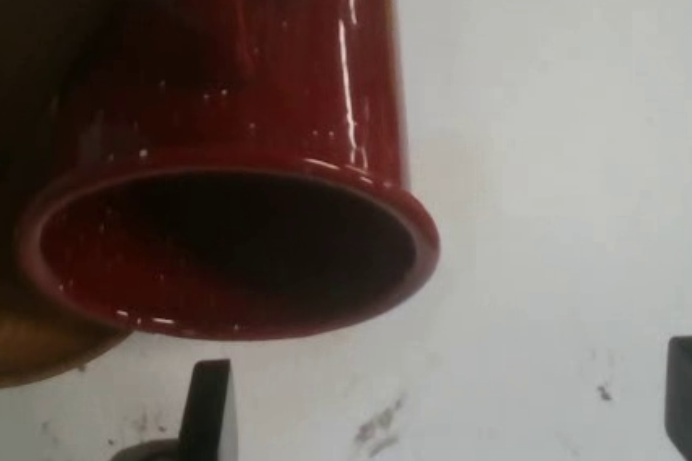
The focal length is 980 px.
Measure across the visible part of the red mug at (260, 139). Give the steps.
Real span ≈ 8.7 cm
Endpoints: (106, 50), (438, 243)
Span in the image = sqrt((438 - 106)^2 + (243 - 50)^2) = 384 px
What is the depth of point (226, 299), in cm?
27.9
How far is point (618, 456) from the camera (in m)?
0.378
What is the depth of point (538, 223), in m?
0.399
